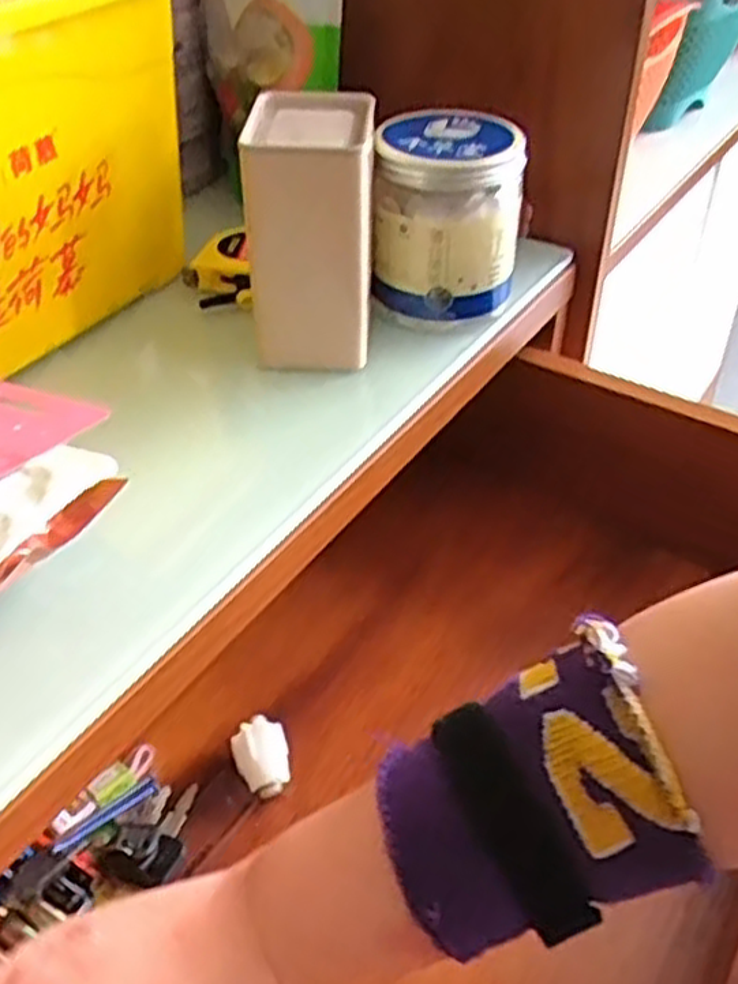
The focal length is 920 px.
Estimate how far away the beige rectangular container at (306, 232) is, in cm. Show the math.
Opposite edges: (306, 91), (301, 369)
Real size ≈ 14.9 cm
Apparent size = √((306 - 301)² + (369 - 91)²) = 278 px
Distance from the camera = focal length × real size / apparent size = 920 × 14.9 / 278 = 49.3 cm
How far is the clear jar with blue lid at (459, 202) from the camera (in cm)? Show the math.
Opposite edges: (449, 108), (449, 323)
Real size ≈ 12.4 cm
Apparent size = 323 - 108 = 215 px
Distance from the camera = focal length × real size / apparent size = 920 × 12.4 / 215 = 53.1 cm
